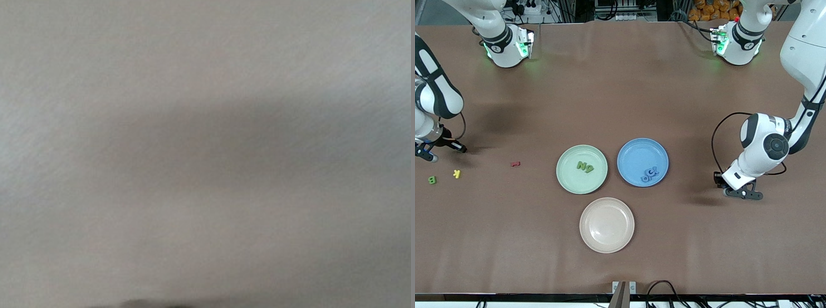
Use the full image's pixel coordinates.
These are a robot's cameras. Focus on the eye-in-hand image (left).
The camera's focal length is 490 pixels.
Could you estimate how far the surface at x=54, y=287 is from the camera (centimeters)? 16.1 centimeters
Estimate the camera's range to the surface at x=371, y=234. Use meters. 0.170 meters
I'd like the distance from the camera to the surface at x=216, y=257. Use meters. 0.166 meters
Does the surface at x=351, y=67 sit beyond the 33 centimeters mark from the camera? no
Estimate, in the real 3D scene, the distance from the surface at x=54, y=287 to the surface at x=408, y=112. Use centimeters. 13.5 centimeters
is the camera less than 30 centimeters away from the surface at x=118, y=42 yes
